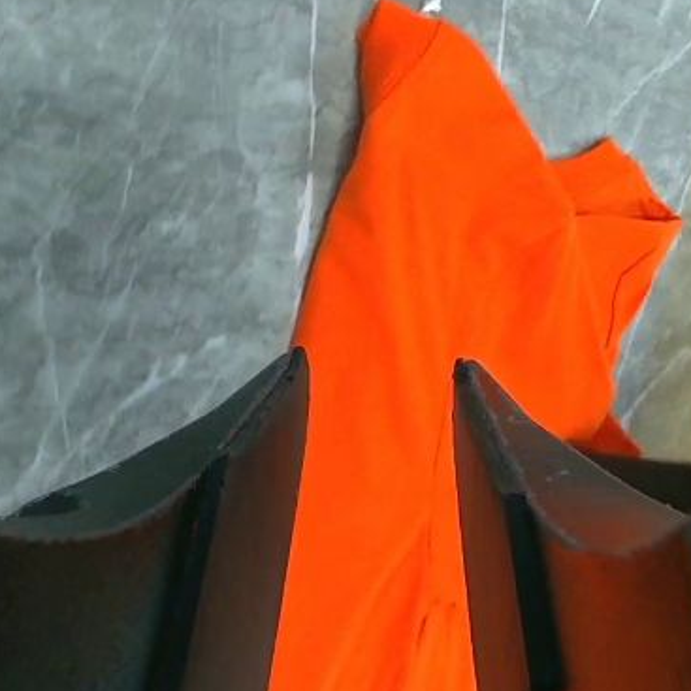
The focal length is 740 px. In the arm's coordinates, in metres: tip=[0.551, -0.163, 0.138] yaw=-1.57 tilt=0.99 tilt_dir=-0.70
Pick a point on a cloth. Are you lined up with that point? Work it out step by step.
Cloth: at (471, 247)
Going straight down, the gripper lands at: (132, 289)
Offset right in the picture ≈ 0.144 m
Offset up in the picture ≈ 0.001 m
Picture right, in the arm's axes = (cos(yaw), sin(yaw)) = (cos(-1.57), sin(-1.57)) = (0.001, -1.000)
Picture up, in the arm's axes = (-sin(yaw), cos(yaw)) = (1.000, 0.001)
Move = offset right × picture right + offset up × picture up = 0.144 × (0.001, -1.000) + 0.001 × (1.000, 0.001) = (0.001, -0.144) m
New position = tip + move = (0.551, -0.163) + (0.001, -0.144) = (0.552, -0.307) m
Length of the move = √(0.001² + (-0.144)²) = 0.144 m
Lined up (within 0.02 m)? 0.144 ≥ 0.02, so no
